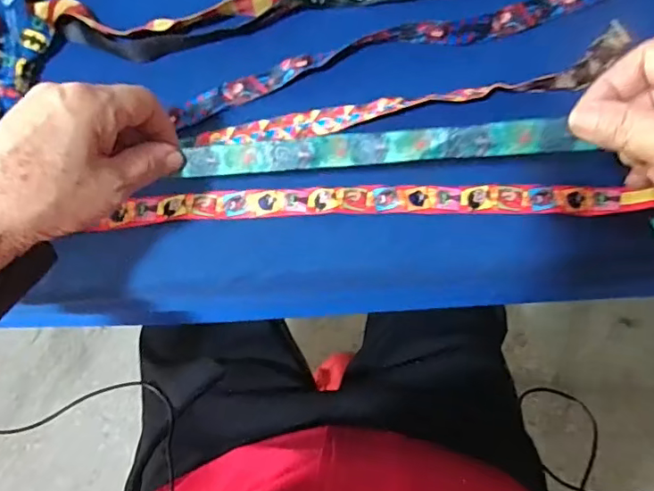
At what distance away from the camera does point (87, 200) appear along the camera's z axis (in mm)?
280

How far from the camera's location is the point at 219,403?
1.676ft

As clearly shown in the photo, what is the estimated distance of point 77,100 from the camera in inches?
10.75

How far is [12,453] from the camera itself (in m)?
1.03

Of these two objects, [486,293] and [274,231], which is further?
[486,293]

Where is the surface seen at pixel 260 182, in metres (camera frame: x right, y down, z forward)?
(-0.049, -0.046, 0.390)

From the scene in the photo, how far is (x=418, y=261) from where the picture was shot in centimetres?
42.3

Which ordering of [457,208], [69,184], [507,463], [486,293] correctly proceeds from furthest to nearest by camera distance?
[507,463] > [486,293] > [457,208] > [69,184]

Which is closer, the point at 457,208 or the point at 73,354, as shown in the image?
the point at 457,208

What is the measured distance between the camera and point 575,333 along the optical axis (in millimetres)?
1041

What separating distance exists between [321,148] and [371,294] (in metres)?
0.16

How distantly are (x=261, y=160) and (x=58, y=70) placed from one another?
0.627 feet

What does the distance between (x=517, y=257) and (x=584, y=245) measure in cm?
4.7

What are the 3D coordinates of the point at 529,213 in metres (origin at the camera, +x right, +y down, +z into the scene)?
(0.141, -0.022, 0.384)

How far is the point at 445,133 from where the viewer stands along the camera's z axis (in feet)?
1.09

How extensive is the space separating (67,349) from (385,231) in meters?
0.91

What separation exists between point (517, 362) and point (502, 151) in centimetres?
81.8

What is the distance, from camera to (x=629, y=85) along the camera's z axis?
311 millimetres

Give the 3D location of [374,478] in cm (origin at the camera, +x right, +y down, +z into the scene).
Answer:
(3.4, 17.0, 38.7)

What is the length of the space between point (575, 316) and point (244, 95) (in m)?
0.86

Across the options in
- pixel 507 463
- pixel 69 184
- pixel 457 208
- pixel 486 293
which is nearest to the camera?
pixel 69 184

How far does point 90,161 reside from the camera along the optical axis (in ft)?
0.92

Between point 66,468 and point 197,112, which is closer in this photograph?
point 197,112
